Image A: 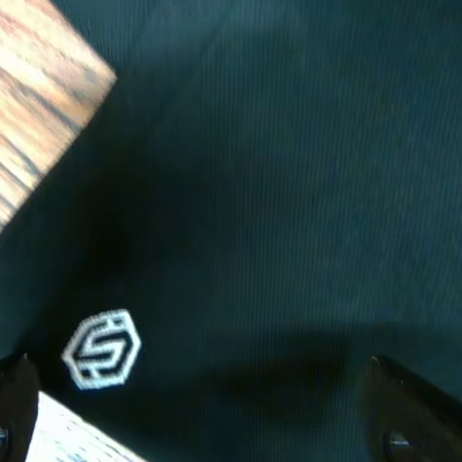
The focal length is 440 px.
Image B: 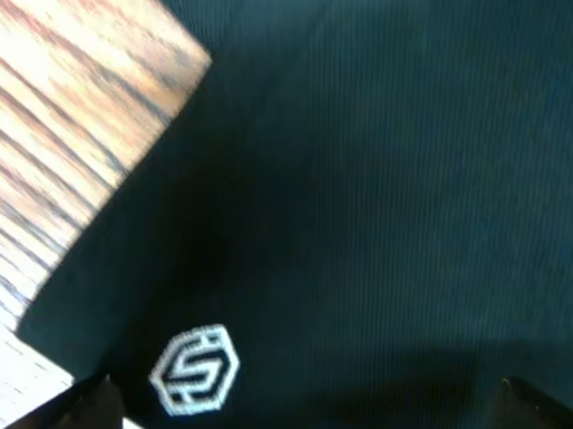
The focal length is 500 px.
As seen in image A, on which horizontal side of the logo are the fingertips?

right

